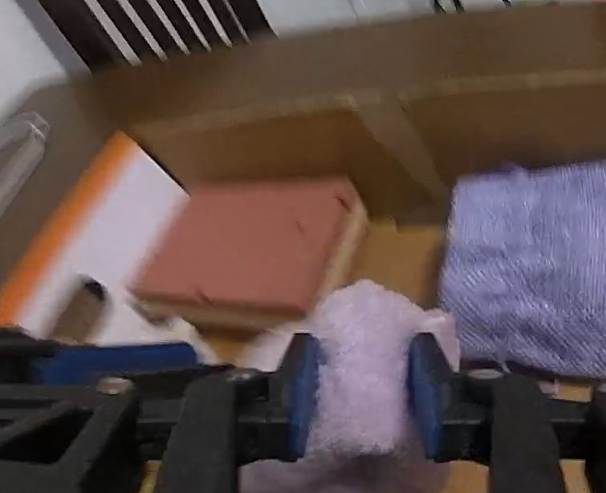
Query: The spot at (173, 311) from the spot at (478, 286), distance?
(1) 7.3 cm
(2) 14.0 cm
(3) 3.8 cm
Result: 2
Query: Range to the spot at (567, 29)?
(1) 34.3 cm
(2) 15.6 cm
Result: 1
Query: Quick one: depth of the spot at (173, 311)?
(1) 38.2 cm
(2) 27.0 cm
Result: 2
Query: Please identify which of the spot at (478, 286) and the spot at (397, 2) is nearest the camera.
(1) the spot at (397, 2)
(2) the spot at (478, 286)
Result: 2
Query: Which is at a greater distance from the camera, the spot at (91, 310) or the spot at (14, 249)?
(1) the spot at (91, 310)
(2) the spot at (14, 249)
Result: 2
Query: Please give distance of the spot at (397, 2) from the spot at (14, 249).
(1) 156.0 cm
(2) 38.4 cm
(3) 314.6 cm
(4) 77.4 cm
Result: 1
